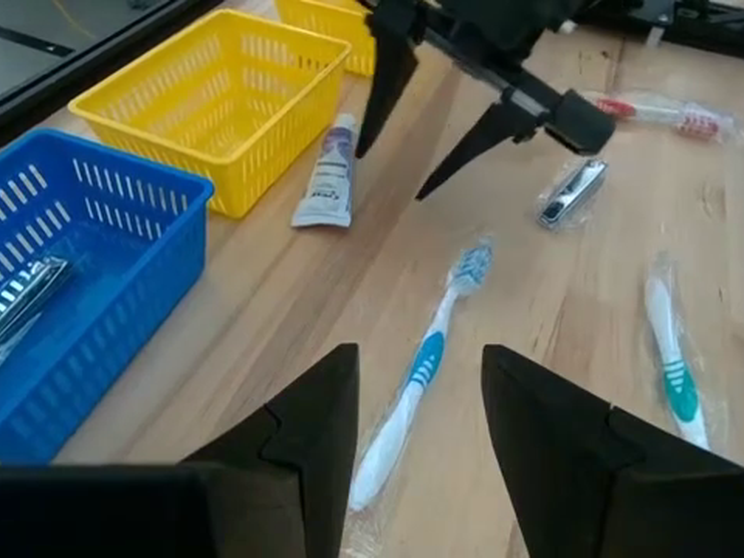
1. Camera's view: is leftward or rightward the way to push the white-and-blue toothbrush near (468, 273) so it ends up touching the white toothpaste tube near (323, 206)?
leftward
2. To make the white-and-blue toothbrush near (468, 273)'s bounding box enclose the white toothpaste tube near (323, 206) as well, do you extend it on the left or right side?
left
